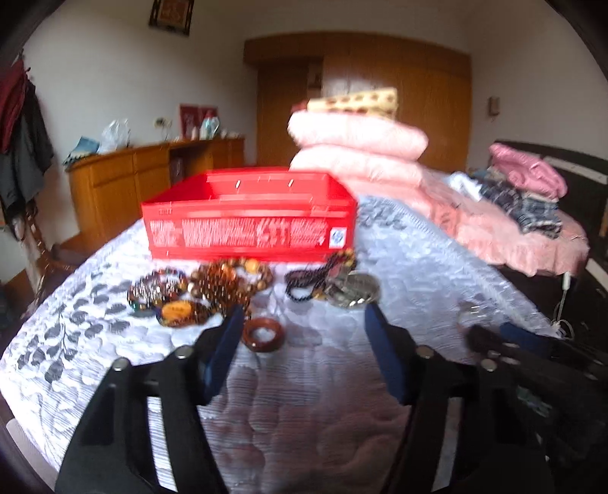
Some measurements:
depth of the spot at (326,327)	166 millimetres
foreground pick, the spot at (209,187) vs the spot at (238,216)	the spot at (238,216)
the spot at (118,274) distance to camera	204 millimetres
